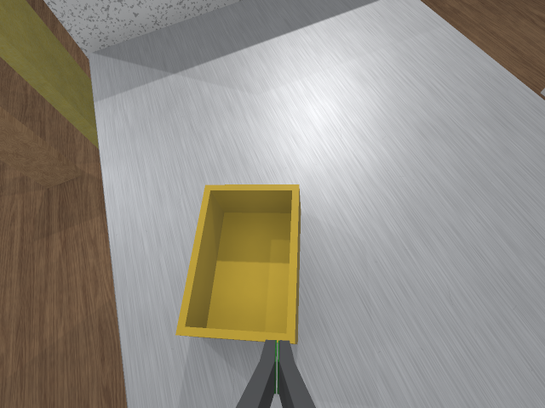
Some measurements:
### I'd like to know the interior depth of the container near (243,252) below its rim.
0.052 m.

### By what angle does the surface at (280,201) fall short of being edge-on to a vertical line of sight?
0 deg.

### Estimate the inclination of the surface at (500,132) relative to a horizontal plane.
0 deg.

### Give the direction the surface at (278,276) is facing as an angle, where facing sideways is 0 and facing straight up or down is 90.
90 deg.

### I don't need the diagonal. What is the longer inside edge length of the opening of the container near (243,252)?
0.125 m.

